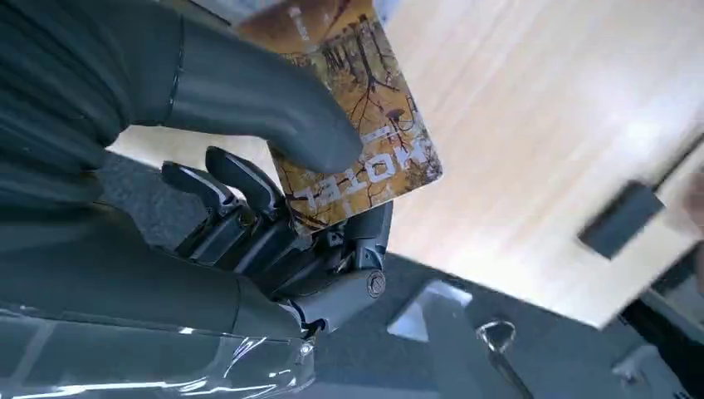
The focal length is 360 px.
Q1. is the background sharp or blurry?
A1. Blurry, especially toward the right side of the frame.

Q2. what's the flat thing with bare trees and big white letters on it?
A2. A card reading MOTEL

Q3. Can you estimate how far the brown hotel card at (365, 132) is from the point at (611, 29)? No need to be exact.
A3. 214 mm

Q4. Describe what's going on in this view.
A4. A dark robotic hand is holding a brown and gold card with autumn tree artwork beside a light wood table. A small black box with a cable is on the table, and the floor below is dark grey. Parts of what look like chair or stand hardware are visible lower down.

